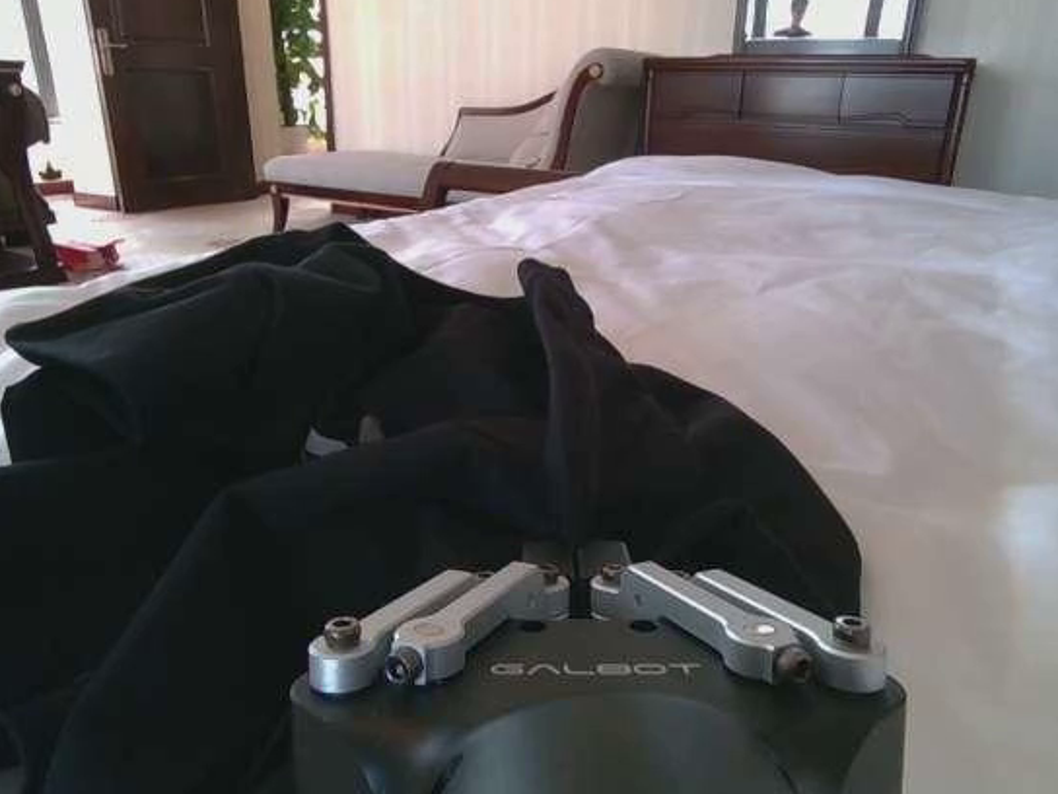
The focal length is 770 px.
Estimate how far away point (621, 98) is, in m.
3.093
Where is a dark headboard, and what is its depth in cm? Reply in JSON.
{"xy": [872, 115], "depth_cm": 267.1}
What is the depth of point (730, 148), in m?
2.938
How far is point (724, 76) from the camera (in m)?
2.871
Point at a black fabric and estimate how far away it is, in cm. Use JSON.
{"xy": [127, 588], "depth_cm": 22.9}
